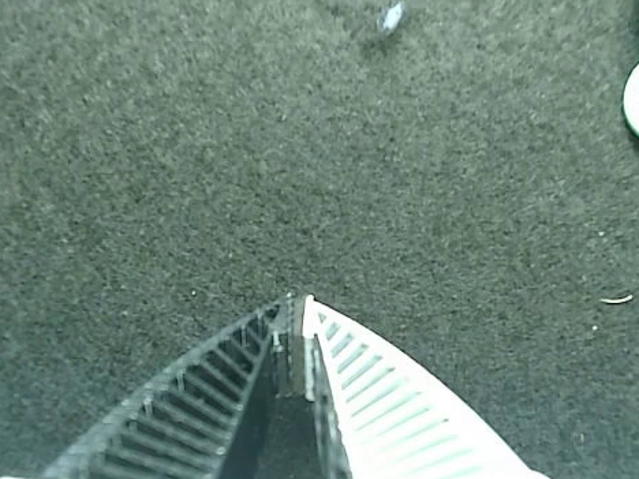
I'm wondering how far the spot at pixel (367, 88) is from the spot at pixel (43, 401). (in centimetres) A rough figure will do. Write numbers in words. -> twelve centimetres
Depth reading at the spot at pixel (434, 240) (centimetres)? A rough figure will do. Write numbers in words. -> sixteen centimetres
Find the depth of the spot at pixel (182, 427). (in centimetres) A rough figure will do. Write numbers in words. -> ten centimetres
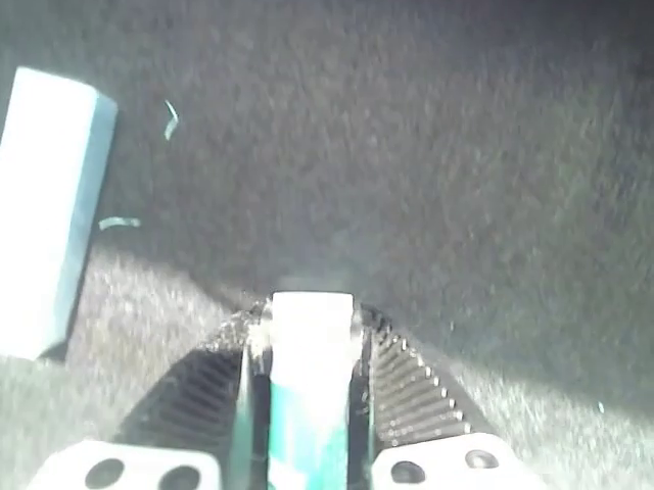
I'm wondering how far the spot at pixel (342, 395) is from the spot at pixel (301, 386). (in centimetres) A rough figure will do. Write numbers in words. -> one centimetre
Depth reading at the spot at pixel (456, 284) (centimetres)? A rough figure will do. Write numbers in words. -> thirteen centimetres
Find the depth of the spot at pixel (429, 436). (in centimetres) A rough figure will do. Write numbers in words. -> nine centimetres
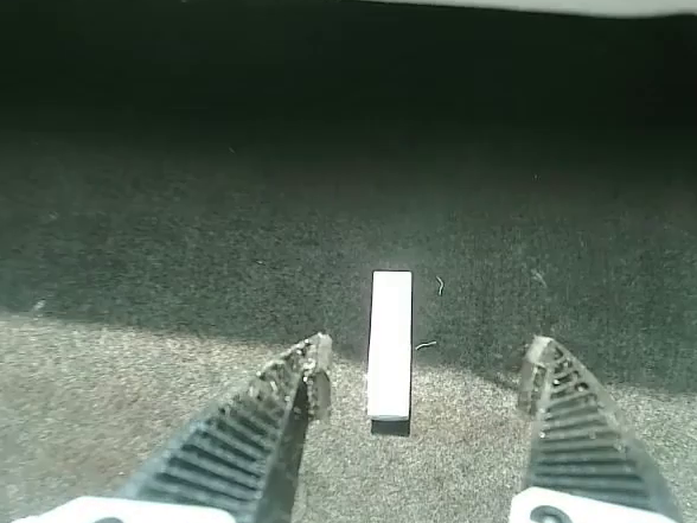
I'm wondering how far the spot at pixel (555, 440) is from the spot at pixel (263, 81). (in centimetres) A rough figure will do. Write numbers in words. -> twenty-five centimetres
Depth reading at the spot at pixel (257, 146) (centimetres)? A rough figure will do. Write numbers in words. -> twenty-eight centimetres
Find the depth of the spot at pixel (100, 192). (in centimetres) A rough figure will do. Write numbers in words. -> twenty-seven centimetres
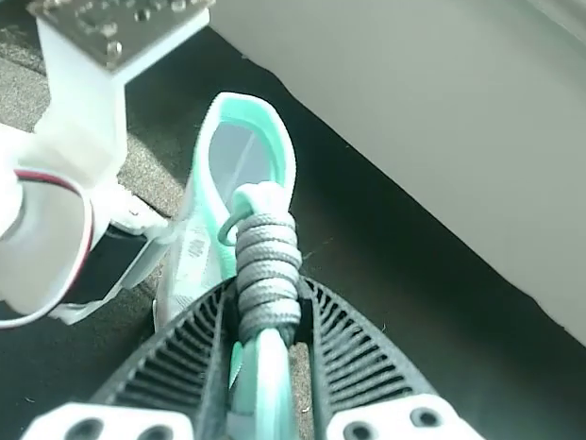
I'm wondering how far the spot at pixel (553, 271) is from the spot at pixel (497, 76). (in centimetres) A rough figure will do. Write numbers in words. -> twenty centimetres
Depth reading at the spot at pixel (497, 76) (centimetres)? A rough figure will do. Write numbers in words. -> thirty-four centimetres
Find the depth of the spot at pixel (302, 243). (in centimetres) A rough figure will do. Write numbers in words. -> forty-three centimetres
